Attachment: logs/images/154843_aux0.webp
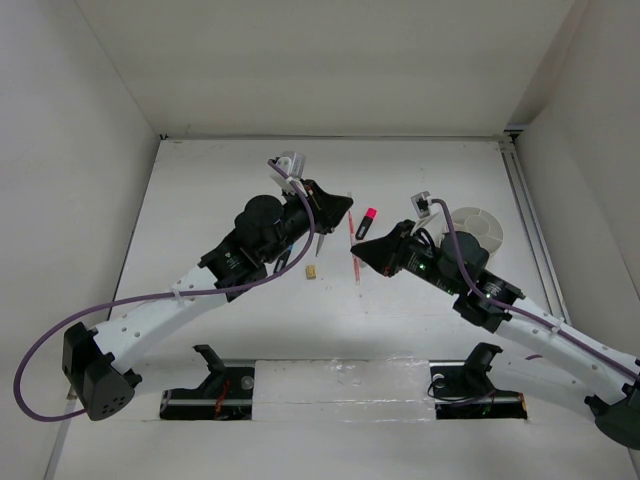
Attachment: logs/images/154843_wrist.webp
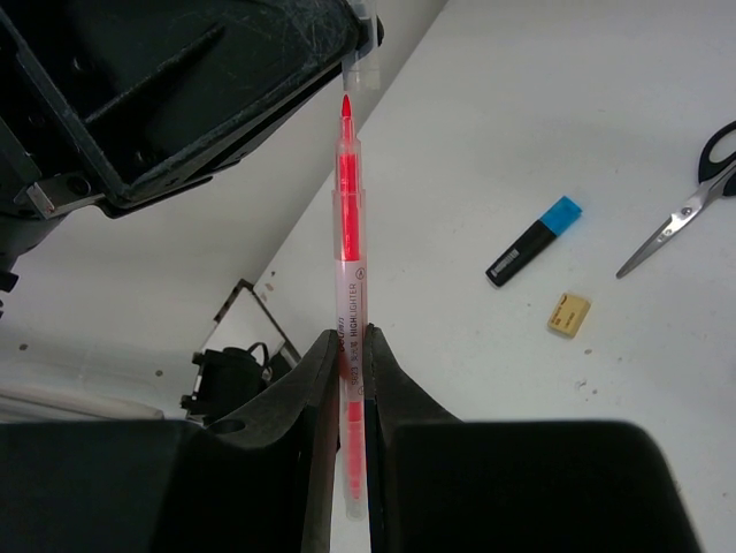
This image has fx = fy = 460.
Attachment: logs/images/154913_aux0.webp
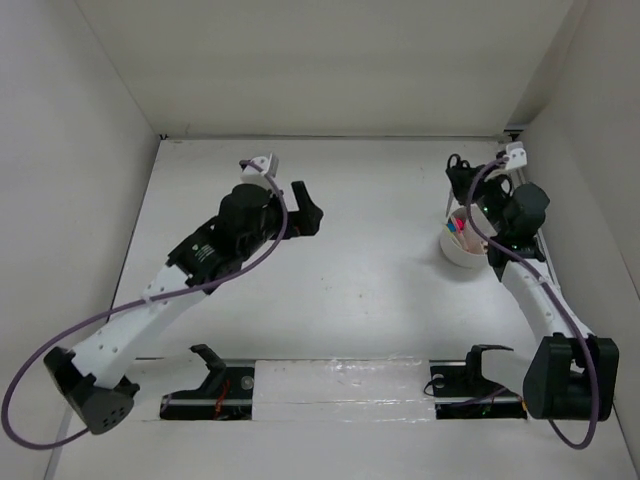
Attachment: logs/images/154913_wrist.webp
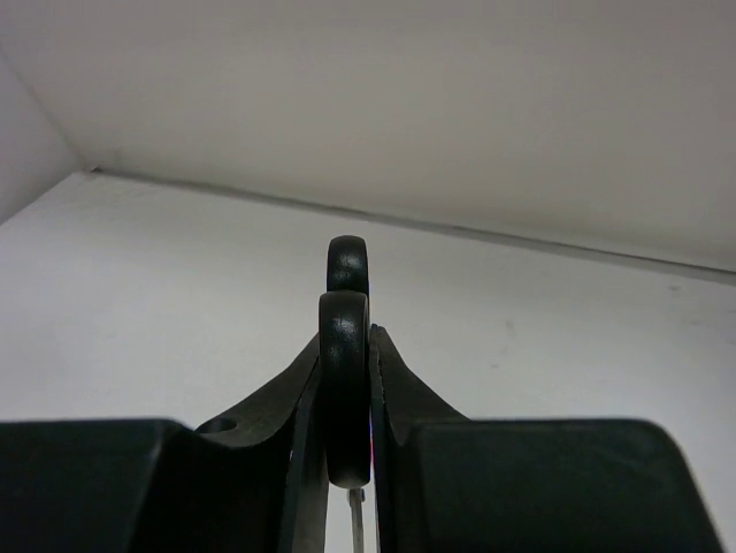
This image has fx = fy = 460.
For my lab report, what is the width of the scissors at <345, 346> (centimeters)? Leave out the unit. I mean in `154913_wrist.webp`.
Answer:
1.0
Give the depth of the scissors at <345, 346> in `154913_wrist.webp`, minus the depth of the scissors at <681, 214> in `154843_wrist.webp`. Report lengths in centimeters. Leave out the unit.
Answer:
-26.1
